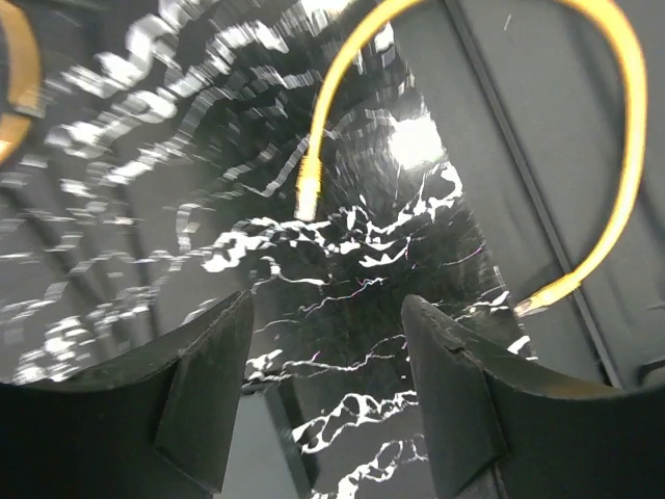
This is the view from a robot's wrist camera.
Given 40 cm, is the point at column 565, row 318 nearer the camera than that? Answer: Yes
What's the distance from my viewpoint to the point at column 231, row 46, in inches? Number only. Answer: 11.6
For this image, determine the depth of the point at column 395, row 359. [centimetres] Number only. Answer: 30.1
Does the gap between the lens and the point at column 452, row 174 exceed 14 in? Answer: No
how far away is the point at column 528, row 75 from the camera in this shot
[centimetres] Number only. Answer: 25.0
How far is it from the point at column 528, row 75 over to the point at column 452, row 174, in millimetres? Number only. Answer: 74
